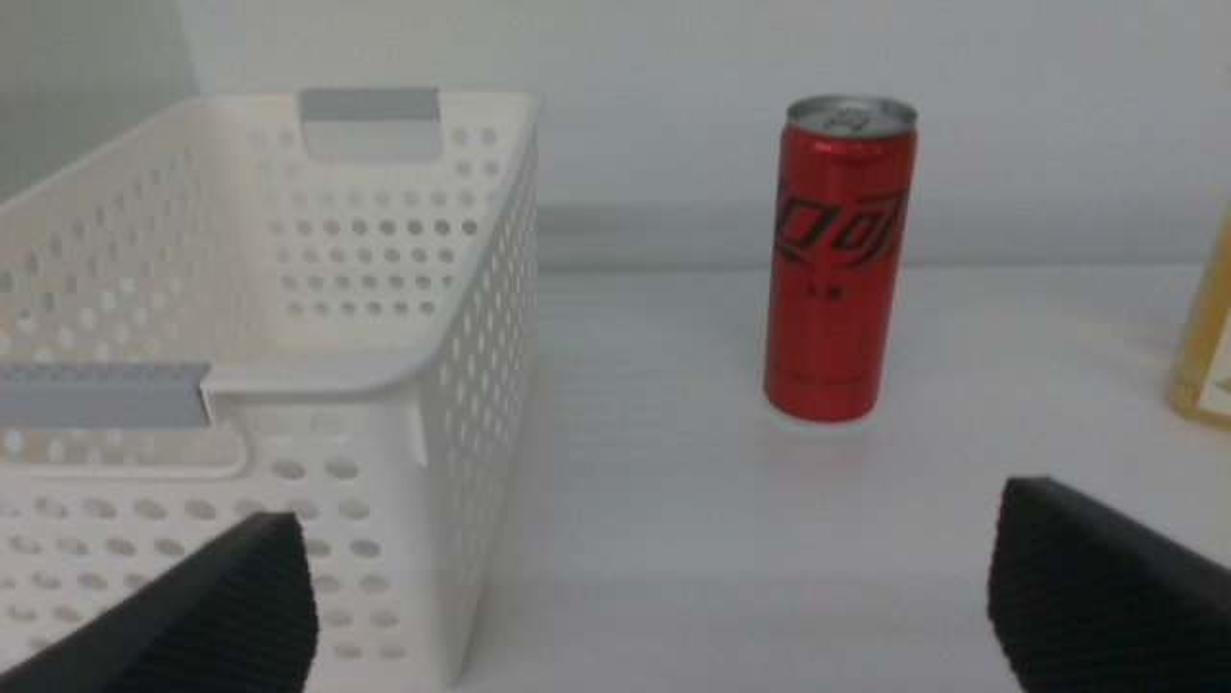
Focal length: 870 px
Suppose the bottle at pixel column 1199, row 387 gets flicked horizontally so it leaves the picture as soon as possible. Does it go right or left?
right
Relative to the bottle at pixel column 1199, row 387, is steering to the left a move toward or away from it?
away from
